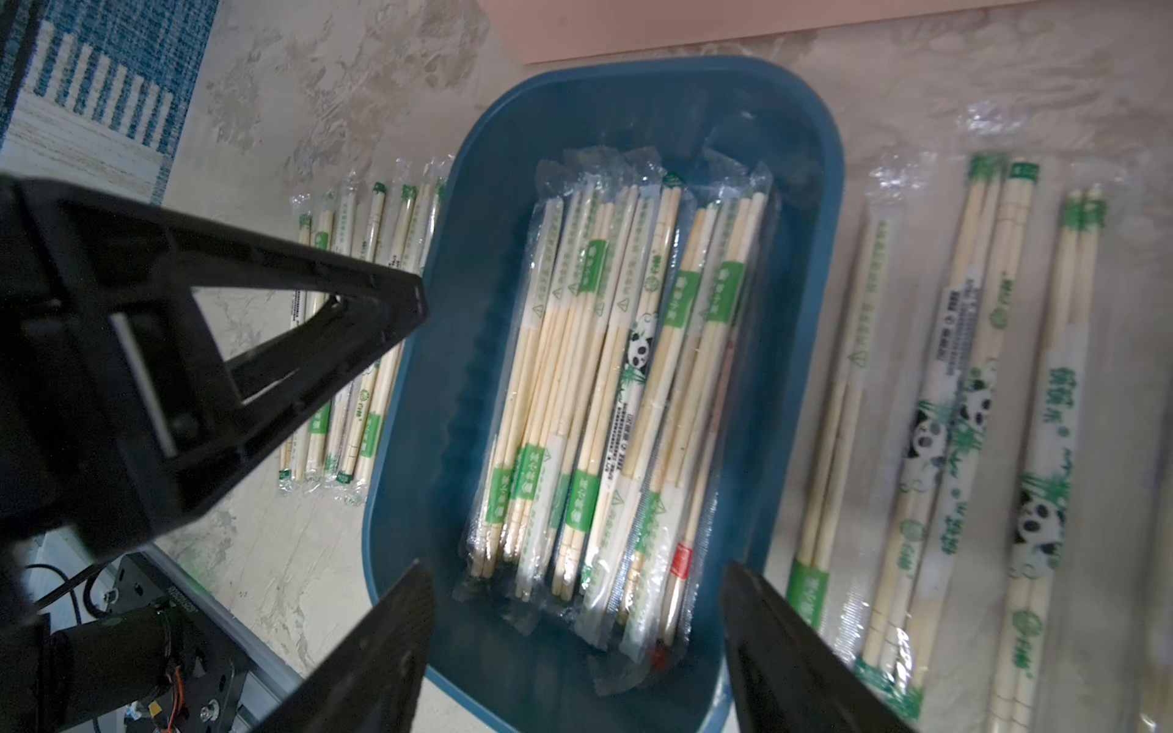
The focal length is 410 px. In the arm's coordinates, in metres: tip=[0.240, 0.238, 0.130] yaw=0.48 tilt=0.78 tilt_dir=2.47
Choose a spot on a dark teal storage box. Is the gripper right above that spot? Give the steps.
Dark teal storage box: at (739, 108)
Where the gripper would land: (664, 537)
Gap right in the image ≈ 0.045 m
Gap up in the image ≈ 0.156 m
Image right, in the arm's axes = (cos(yaw), sin(yaw)) = (cos(0.48), sin(0.48)) = (0.887, 0.462)
Image up, in the arm's axes = (-sin(yaw), cos(yaw)) = (-0.462, 0.887)
Move = gap right * image right + gap up * image up = 0.045 * (0.887, 0.462) + 0.156 * (-0.462, 0.887) = (-0.032, 0.159) m
Goal = tip + move = (0.240, 0.238) + (-0.032, 0.159) = (0.208, 0.397) m
Length of the move = sqrt((-0.032)^2 + 0.159^2) = 0.162 m
Lined up (within 0.02 m)? 0.162 >= 0.02, so no
